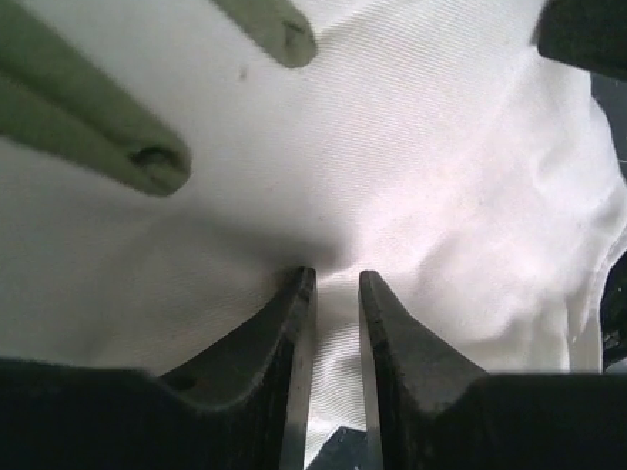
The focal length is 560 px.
* **the spot at column 137, row 93 camera range:** 4.1 inches
* **true distance the palm at column 328, row 278 to the spot at column 563, row 145:** 3.4 inches
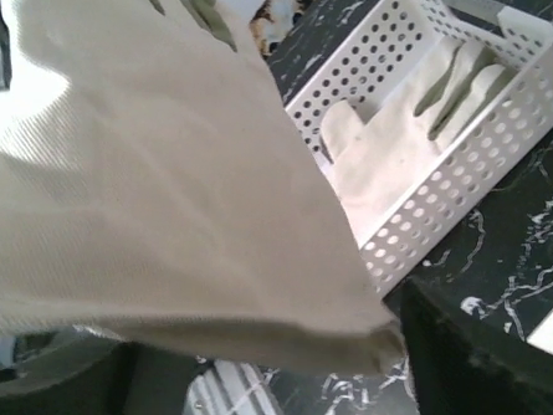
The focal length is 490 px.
* **the spot at column 282, row 15 camera range:** 32.4 inches
* **true distance the basket glove at column 392, row 157 to the storage basket at column 479, row 169:** 4.3 inches
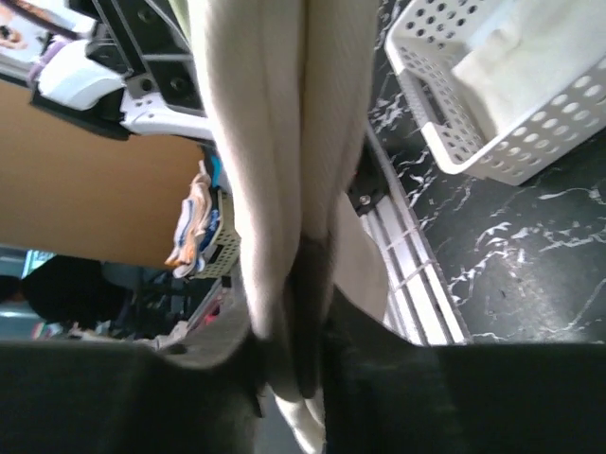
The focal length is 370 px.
* **the table at column 530, row 254 camera range:** 12.2 inches
* **true distance the glove at column 275, row 142 to the storage basket at column 445, row 142:** 11.0 inches
